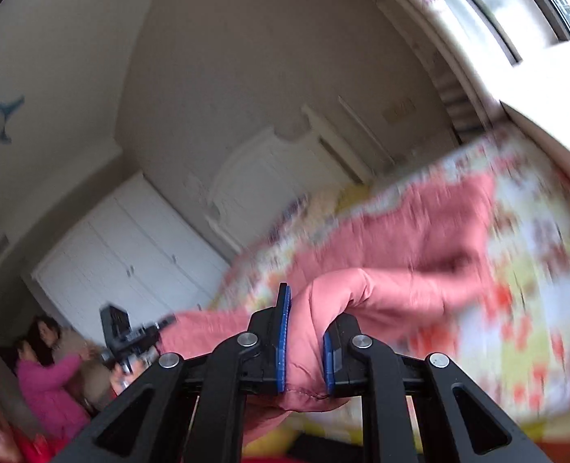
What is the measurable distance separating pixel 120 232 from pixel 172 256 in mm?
649

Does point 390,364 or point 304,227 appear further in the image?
point 304,227

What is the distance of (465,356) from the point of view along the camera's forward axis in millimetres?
198

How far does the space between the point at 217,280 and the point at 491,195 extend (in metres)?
2.69

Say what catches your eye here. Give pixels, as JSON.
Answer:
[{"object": "jacket", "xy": [401, 270]}]

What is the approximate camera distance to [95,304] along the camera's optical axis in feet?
6.16

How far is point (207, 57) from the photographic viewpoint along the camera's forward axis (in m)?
1.36

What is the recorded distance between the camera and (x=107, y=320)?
40.9cm

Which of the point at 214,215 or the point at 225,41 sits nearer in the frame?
the point at 225,41

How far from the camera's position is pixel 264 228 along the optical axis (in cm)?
206.7

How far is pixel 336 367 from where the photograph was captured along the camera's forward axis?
68 mm

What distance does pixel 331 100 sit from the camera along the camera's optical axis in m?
1.20

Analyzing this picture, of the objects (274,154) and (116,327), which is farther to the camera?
(274,154)

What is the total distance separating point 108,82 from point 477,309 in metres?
3.03

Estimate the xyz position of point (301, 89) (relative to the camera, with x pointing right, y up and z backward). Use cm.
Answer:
(8.3, 78.6, -124.3)

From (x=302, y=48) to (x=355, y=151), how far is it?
65.6cm

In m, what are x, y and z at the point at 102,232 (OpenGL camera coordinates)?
(-1.950, -0.018, -2.188)

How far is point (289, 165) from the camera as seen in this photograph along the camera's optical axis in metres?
1.57
